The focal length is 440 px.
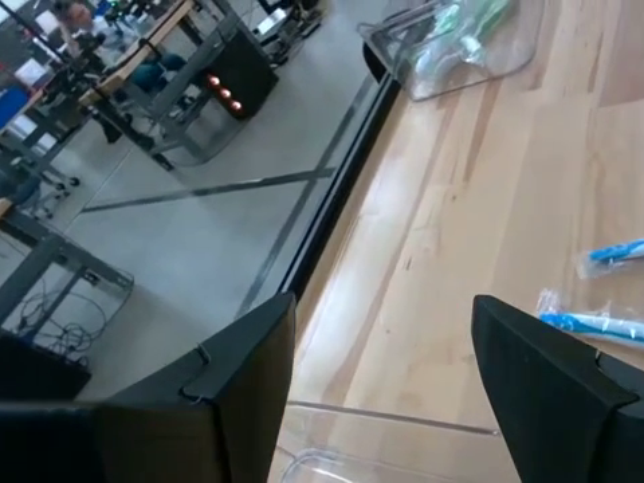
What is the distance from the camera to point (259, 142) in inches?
128.92

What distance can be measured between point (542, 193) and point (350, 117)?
244.8 cm

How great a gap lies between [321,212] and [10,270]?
311.9cm

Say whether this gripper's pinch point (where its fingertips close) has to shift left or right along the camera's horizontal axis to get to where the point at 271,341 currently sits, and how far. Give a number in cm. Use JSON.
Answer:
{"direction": "left", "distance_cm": 2.7}

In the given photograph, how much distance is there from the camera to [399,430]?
0.279 meters

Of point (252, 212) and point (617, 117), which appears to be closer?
point (617, 117)

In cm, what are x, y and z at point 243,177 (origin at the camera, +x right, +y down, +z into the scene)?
(-54.0, -44.2, 306.7)

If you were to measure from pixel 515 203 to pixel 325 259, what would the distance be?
7.34 inches

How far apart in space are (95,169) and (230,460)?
573.0 cm

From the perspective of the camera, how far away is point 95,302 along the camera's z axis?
3.065 metres

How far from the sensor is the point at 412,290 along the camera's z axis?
0.344m

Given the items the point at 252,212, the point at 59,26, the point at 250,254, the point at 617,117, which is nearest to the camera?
the point at 617,117

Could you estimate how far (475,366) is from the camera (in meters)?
0.273

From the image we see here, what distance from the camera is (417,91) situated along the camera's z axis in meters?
0.508

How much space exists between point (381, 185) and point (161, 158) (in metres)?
3.988

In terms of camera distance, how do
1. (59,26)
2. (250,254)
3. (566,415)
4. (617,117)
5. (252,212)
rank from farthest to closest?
(59,26) > (252,212) > (250,254) > (617,117) > (566,415)

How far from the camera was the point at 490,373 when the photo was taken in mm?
94

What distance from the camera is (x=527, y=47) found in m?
0.437

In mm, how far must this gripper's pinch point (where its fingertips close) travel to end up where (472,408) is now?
186

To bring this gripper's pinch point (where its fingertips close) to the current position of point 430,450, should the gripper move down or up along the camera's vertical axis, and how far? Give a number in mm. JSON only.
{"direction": "down", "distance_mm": 107}

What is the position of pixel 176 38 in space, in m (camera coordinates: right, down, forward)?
(-1.166, -1.635, 3.571)

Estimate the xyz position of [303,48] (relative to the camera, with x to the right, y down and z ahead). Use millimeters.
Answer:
(-162, -1766, 4006)

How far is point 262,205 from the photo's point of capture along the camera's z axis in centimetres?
265.7

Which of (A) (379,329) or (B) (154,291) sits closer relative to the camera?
(A) (379,329)

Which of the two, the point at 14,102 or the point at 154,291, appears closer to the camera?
the point at 154,291

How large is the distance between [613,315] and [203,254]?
265.2 cm

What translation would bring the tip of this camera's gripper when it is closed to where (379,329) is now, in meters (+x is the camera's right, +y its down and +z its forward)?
(0.028, 0.049, 0.232)
